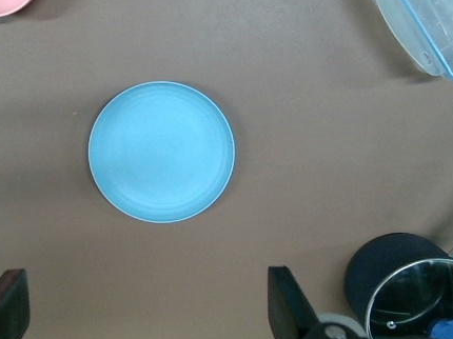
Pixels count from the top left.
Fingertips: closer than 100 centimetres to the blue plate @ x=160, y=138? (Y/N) Y
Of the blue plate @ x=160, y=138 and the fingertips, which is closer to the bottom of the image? the fingertips
